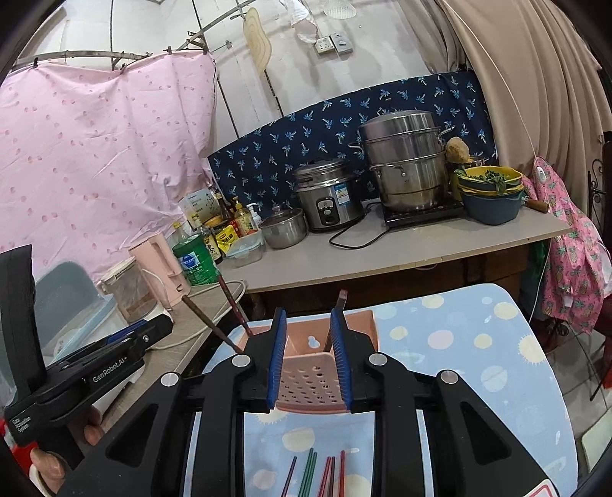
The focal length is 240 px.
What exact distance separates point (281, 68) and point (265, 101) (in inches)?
8.30

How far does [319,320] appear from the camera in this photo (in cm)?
30.7

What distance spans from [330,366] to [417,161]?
2.078 feet

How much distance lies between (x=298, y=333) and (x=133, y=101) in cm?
121.0

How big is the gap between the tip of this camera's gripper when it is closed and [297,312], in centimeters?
75.0

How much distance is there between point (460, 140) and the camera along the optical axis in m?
0.67

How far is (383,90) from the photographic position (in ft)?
2.70

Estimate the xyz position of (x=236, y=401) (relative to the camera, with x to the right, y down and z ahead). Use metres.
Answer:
(-0.022, 0.044, 0.061)

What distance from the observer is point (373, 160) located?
71.5 cm

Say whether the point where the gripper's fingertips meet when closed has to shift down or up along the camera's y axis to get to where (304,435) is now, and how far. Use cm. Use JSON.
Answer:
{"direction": "down", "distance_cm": 23.1}

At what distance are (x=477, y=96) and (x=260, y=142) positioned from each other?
3.562ft

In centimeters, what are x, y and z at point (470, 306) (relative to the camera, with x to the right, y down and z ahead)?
(32.5, 9.9, 38.5)

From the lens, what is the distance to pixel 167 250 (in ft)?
2.14

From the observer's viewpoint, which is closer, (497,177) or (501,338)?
(501,338)

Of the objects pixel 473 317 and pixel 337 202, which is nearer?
pixel 473 317

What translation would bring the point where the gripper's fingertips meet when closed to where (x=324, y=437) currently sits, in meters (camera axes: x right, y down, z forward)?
(0.023, 0.226, 0.140)

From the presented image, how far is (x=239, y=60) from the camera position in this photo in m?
0.95

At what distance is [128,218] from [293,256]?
2.148 ft

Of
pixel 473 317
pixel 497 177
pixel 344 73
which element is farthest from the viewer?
pixel 344 73

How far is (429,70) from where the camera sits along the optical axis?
78.7 cm

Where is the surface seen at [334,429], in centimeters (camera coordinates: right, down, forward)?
(3.9, 25.2, 27.8)

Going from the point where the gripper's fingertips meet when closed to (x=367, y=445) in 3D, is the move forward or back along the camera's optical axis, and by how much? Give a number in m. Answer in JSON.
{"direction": "forward", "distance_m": 0.108}

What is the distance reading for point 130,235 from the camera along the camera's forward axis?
71.2cm

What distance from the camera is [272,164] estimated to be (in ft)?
3.70

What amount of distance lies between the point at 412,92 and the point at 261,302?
1110mm

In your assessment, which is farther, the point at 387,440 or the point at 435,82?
the point at 435,82

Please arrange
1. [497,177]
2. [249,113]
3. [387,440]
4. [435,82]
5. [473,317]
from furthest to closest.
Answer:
[249,113] > [435,82] > [497,177] > [473,317] > [387,440]
